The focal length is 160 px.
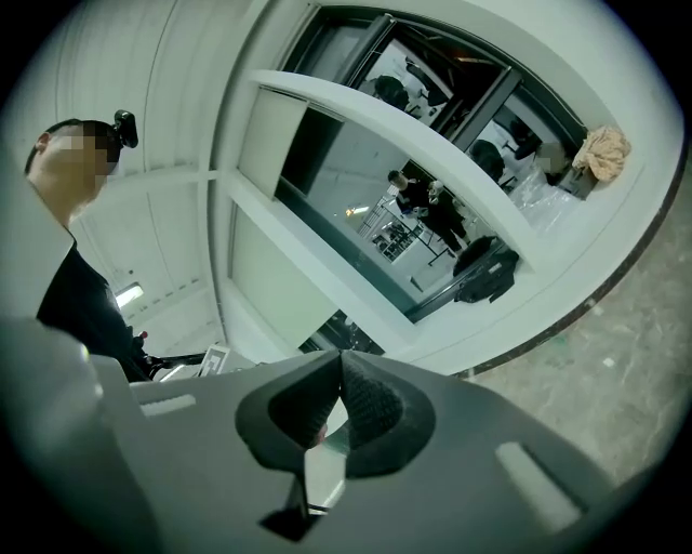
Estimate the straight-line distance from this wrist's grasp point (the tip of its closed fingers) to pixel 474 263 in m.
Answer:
1.150

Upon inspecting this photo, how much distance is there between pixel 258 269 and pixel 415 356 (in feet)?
5.785

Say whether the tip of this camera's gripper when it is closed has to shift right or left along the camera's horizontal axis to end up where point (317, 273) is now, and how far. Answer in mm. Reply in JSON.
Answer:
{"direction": "left", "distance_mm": 169}

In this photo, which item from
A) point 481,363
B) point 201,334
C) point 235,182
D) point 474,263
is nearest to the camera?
point 481,363

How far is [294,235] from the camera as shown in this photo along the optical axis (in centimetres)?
104.4

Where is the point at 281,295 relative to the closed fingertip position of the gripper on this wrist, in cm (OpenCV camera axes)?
(-68.2, 22.0, 161.8)

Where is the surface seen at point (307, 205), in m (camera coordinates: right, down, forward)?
(-0.333, -0.602, 1.411)

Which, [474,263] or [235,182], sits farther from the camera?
[235,182]

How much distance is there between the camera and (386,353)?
106.4cm

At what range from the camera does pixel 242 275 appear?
6.702 feet

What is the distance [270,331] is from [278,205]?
1.774 meters

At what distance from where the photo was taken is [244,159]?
1.147 m

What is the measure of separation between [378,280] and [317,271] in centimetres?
55.7

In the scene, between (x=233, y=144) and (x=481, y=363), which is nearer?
(x=481, y=363)

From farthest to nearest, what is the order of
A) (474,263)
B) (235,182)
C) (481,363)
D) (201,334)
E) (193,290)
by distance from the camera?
1. (201,334)
2. (193,290)
3. (235,182)
4. (474,263)
5. (481,363)

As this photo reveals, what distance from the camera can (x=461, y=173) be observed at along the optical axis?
46.9cm

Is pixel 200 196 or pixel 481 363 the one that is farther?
pixel 200 196

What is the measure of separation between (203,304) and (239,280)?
132.9 centimetres

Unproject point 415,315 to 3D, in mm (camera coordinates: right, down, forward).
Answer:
(541, 335, 1155)

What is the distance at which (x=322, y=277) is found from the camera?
1.054 meters

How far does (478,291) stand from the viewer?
2.181ft

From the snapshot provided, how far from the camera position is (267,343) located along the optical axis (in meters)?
2.186

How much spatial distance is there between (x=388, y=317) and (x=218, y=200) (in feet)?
6.227

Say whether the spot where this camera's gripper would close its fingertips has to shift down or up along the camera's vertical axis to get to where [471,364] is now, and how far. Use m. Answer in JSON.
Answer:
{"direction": "down", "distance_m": 0.491}

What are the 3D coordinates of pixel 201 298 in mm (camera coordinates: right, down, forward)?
(-2600, 493, 2408)

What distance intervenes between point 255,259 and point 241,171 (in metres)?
0.928

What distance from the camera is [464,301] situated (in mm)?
755
